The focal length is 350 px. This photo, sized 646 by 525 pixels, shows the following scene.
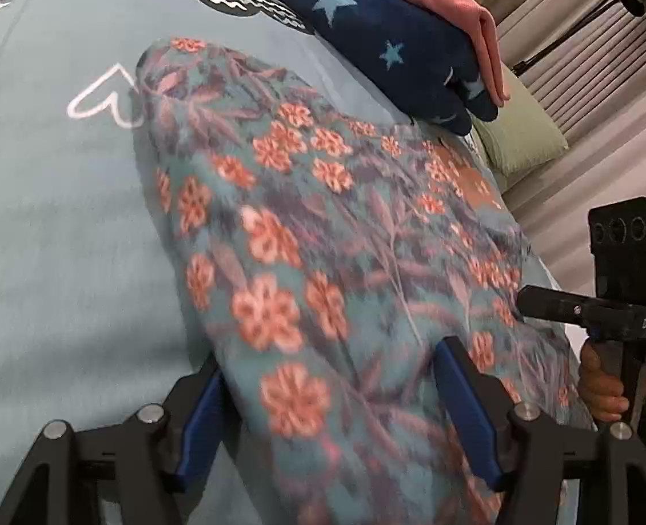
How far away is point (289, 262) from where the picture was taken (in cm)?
10.3

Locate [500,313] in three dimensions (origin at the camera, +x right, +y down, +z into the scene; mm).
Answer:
(88, 26, 157)

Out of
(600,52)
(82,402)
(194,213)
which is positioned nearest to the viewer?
(82,402)

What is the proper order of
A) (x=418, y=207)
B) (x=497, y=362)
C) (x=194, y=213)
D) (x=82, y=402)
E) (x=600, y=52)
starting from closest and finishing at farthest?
(x=82, y=402) → (x=194, y=213) → (x=497, y=362) → (x=418, y=207) → (x=600, y=52)

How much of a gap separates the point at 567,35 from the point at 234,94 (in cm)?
147.9

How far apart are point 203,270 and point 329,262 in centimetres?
4.0

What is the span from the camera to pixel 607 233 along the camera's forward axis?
8.56 inches

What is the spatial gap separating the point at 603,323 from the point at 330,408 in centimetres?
16.7

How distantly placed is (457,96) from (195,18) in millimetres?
276

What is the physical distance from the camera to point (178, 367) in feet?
0.307

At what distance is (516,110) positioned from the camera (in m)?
0.952

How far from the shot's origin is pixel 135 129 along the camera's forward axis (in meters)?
0.127

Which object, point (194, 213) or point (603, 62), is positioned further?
point (603, 62)

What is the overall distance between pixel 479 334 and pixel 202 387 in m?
0.111

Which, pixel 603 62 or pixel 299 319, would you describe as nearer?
pixel 299 319

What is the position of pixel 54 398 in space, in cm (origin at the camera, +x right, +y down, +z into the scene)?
(-7.3, 3.7, 6.8)

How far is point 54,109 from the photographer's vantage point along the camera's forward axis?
0.106 metres

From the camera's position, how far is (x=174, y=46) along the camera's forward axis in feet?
0.438

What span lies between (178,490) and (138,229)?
85 mm

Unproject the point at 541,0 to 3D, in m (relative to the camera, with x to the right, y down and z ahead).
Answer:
(0.886, -1.075, 0.928)

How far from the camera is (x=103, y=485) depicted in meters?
0.066

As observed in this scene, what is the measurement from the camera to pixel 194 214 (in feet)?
0.347
